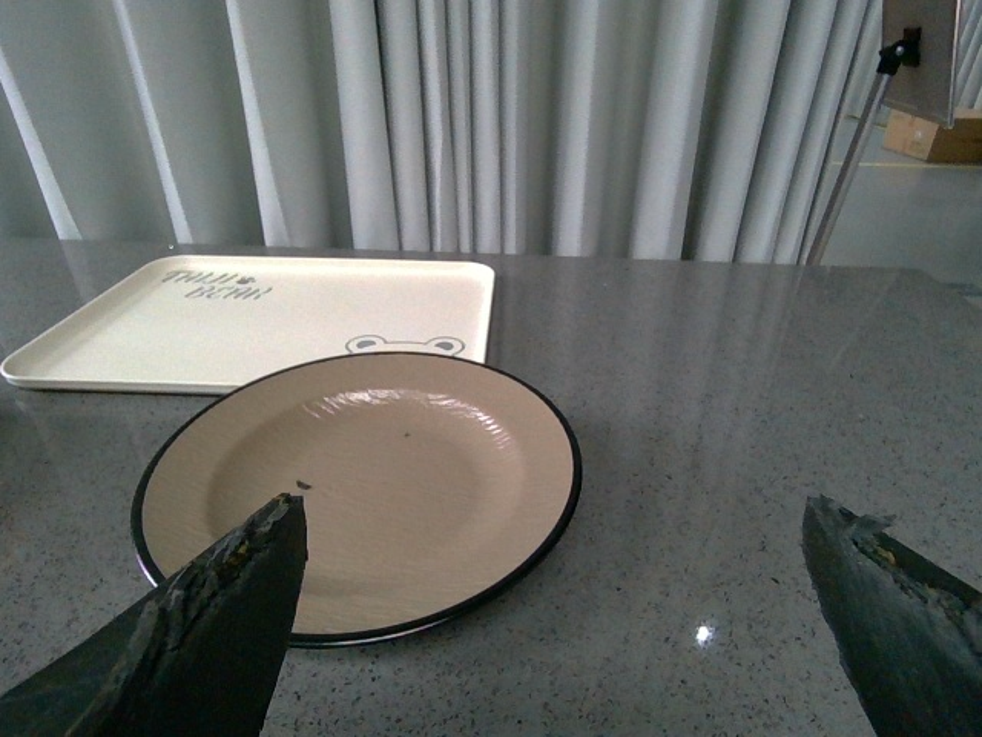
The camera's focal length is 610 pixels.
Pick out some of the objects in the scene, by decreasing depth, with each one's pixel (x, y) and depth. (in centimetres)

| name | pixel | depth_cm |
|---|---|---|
| white curtain | [697, 129] | 64.8 |
| cream rectangular tray | [175, 324] | 55.2 |
| beige plate | [428, 485] | 34.0 |

